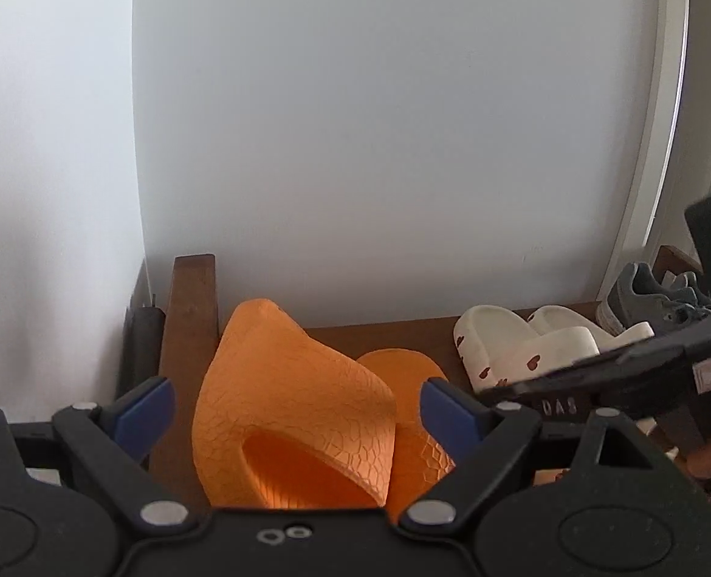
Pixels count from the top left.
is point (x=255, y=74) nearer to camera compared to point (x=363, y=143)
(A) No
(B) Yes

B

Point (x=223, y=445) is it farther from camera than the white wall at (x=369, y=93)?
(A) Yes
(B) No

B

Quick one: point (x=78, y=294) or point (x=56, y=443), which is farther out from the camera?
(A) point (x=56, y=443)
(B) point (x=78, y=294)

B

